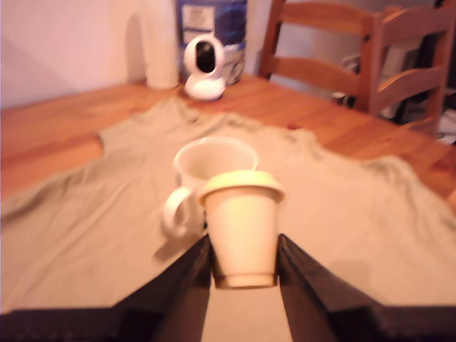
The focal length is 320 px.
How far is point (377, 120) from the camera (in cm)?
59.1
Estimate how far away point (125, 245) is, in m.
0.32
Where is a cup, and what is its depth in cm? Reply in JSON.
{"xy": [239, 199], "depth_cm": 12.1}
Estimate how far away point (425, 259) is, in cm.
31.5
